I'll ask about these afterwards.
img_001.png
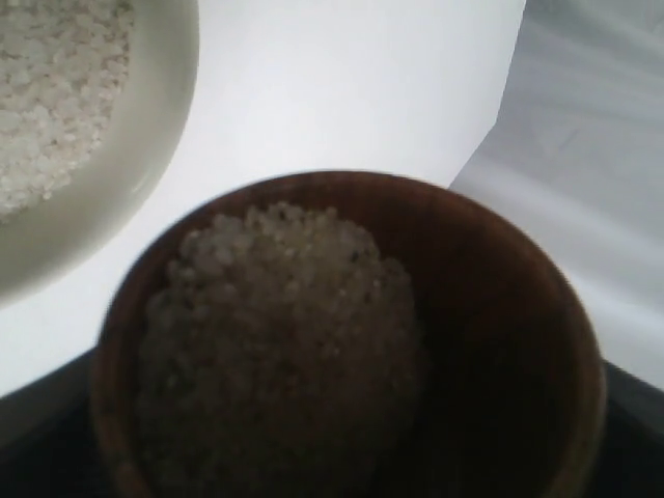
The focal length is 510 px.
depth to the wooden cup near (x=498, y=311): 94 mm
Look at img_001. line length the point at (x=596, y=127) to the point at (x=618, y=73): 130 mm
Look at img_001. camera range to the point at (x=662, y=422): 69 mm
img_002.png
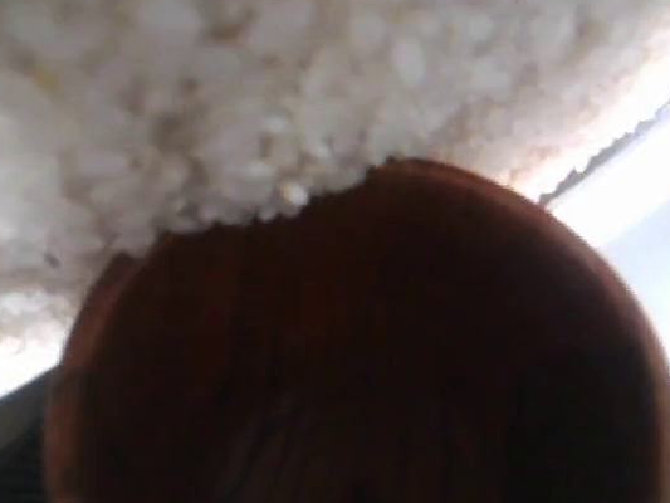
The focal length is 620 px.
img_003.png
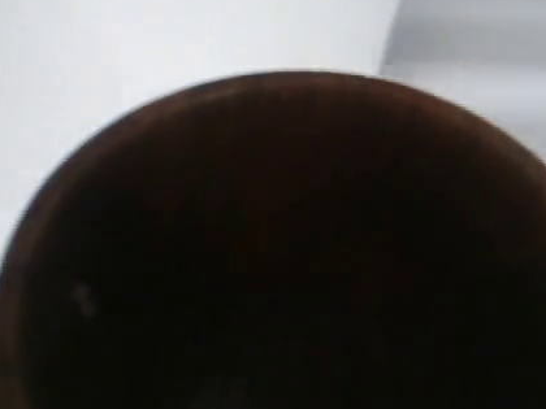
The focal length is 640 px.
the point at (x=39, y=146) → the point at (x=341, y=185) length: 190 mm
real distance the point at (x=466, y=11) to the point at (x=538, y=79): 127 mm
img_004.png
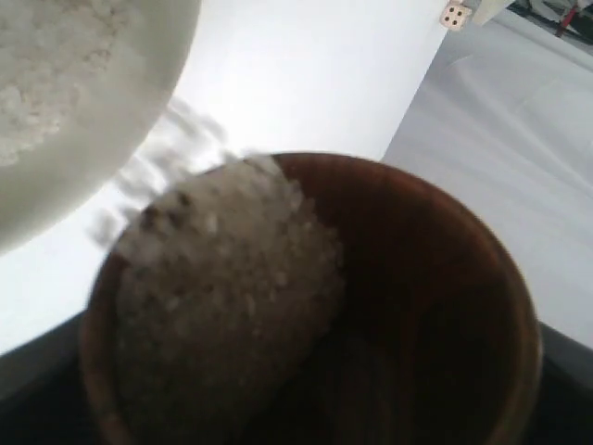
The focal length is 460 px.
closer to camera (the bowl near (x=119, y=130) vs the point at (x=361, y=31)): the bowl near (x=119, y=130)
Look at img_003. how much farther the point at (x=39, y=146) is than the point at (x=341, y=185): 156 mm
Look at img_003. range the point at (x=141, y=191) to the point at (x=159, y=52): 240 mm
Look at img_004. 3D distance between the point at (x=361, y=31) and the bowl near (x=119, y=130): 268 mm
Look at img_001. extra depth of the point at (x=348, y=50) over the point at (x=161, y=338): 229 mm
